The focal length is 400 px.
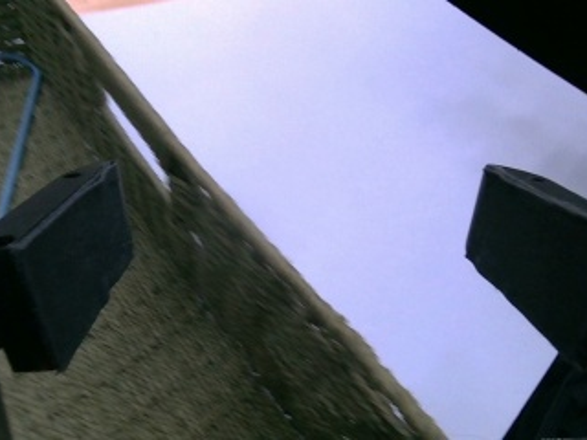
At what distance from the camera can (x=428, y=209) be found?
1.140 ft

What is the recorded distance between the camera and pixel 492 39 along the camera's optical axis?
0.608 meters

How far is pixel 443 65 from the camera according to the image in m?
0.512

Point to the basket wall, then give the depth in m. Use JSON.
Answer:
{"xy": [255, 275], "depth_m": 0.158}

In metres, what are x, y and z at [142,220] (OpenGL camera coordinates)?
(-0.101, -0.001, -0.260)

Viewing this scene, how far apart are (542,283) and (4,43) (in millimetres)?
376

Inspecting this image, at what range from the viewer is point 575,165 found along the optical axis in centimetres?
45.1

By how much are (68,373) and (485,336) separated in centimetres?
26.6

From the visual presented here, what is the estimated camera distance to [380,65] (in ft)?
1.548

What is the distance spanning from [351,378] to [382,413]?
0.014 metres

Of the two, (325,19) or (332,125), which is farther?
(325,19)

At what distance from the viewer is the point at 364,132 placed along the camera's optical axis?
38.7 cm

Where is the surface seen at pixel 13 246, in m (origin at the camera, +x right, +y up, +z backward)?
(-0.043, -0.004, -0.058)

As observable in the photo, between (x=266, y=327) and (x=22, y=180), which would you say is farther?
(x=22, y=180)

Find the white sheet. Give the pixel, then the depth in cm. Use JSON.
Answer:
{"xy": [329, 138], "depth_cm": 36.8}

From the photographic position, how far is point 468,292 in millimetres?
306

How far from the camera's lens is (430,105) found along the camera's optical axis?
0.448 m

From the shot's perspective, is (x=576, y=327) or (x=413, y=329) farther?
(x=413, y=329)

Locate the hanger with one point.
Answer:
(22,134)

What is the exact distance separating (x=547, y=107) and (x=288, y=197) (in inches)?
15.99
